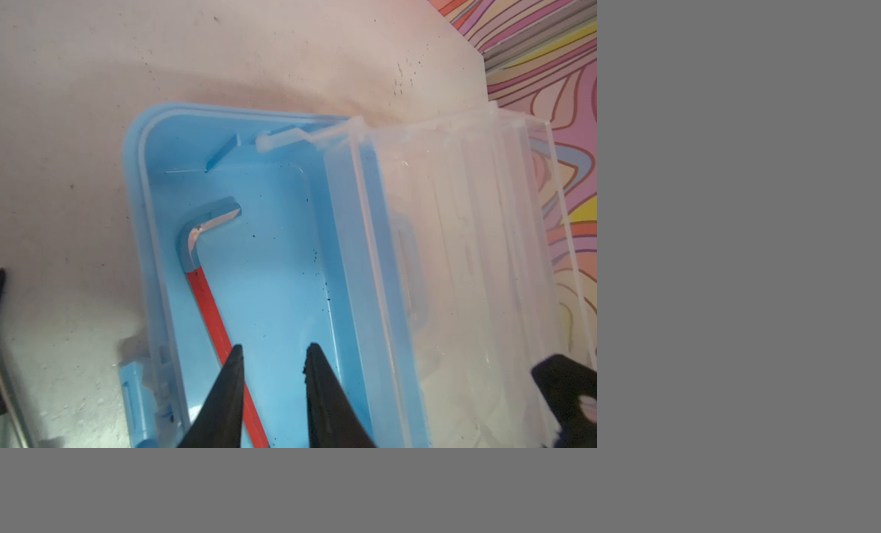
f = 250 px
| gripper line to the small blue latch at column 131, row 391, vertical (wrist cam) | 5.4 cm down |
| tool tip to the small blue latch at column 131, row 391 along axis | 2.3 cm |
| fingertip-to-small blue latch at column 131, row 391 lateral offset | 7.6 cm left |
